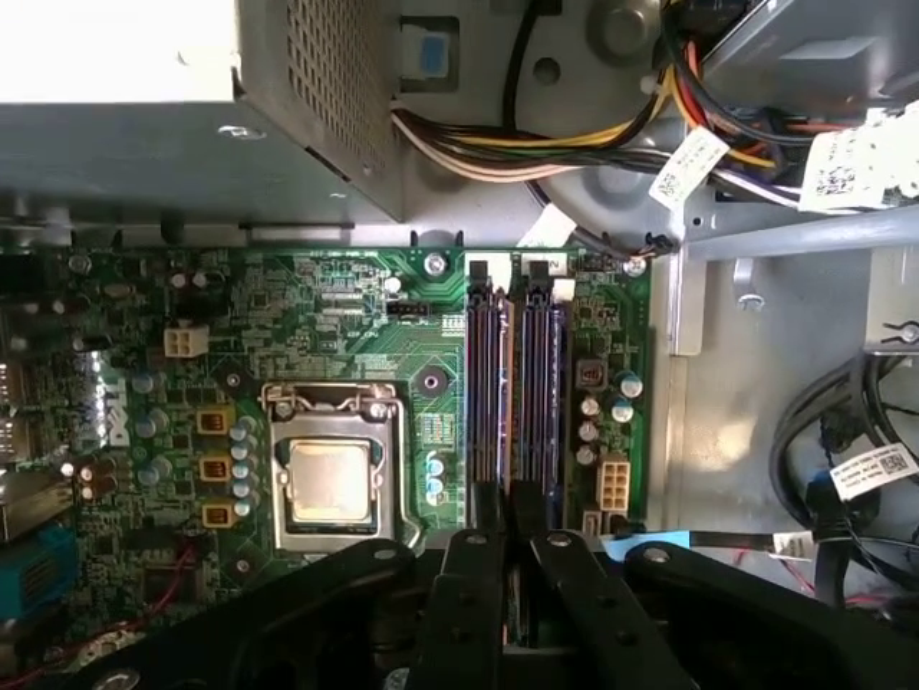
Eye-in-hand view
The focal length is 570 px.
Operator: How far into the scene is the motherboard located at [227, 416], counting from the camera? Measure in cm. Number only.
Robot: 21.2
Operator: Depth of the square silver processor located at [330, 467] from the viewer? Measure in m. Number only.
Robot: 0.213
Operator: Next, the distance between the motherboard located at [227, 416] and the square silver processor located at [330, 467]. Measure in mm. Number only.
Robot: 43
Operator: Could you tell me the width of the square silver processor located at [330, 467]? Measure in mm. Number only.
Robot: 30
